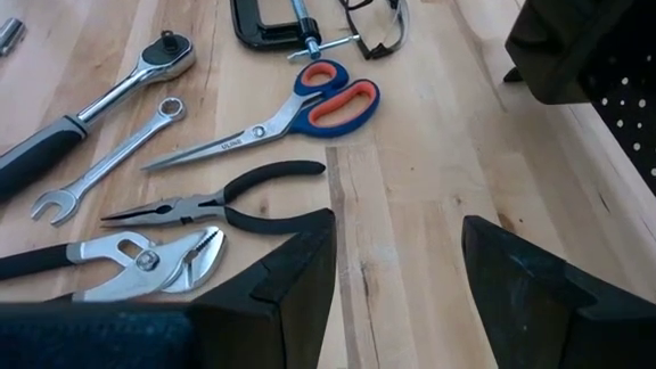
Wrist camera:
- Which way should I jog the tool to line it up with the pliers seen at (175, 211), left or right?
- left
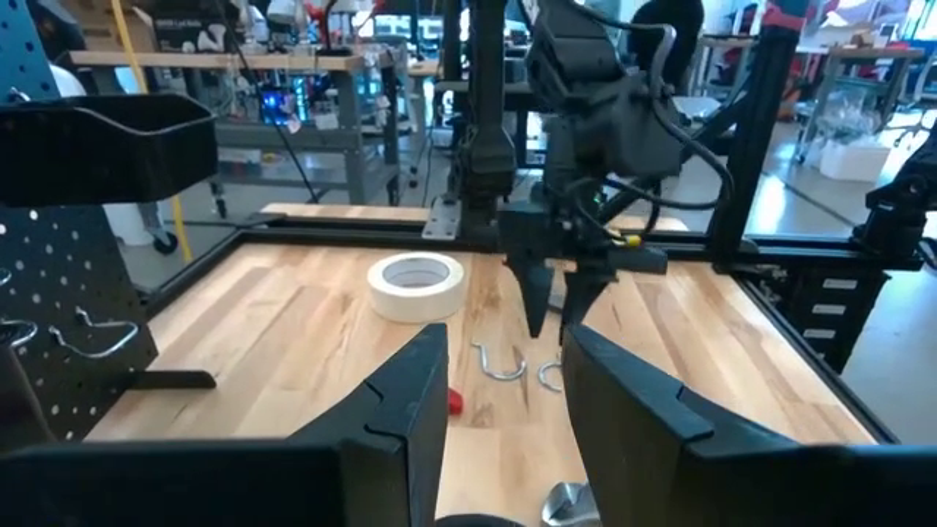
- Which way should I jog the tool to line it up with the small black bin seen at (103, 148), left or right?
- left
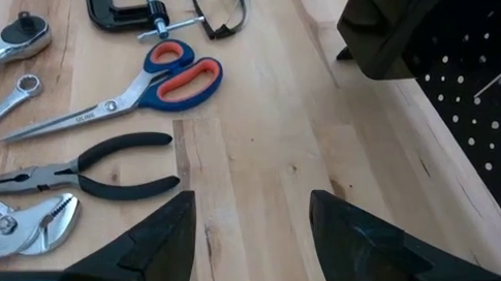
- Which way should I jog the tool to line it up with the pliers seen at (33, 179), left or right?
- left
